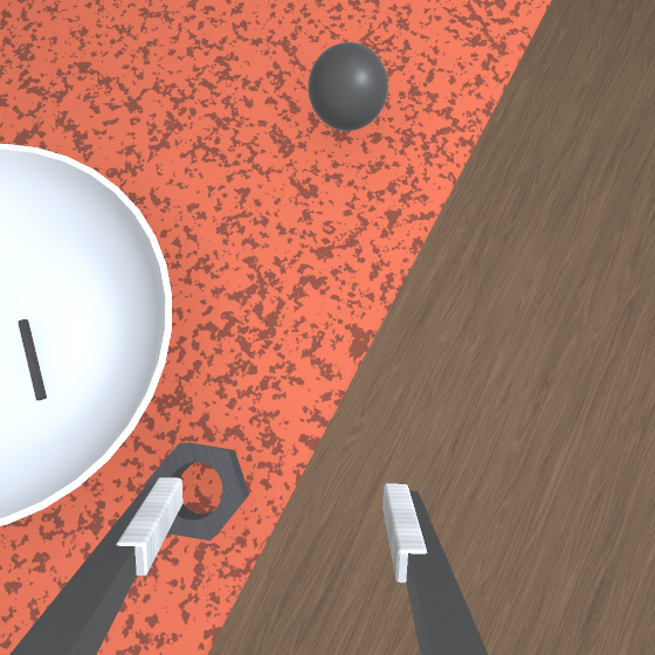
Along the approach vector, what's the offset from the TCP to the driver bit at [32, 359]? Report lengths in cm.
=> 11.4 centimeters.
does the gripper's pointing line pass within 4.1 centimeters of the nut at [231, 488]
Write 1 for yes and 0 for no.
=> 0
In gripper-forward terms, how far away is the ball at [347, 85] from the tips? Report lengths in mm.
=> 148 millimeters.
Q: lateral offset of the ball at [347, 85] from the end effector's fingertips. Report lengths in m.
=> Right: 0.022 meters.
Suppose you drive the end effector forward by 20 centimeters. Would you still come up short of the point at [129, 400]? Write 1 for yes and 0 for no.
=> 0
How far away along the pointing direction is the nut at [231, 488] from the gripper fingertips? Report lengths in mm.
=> 81 millimeters.
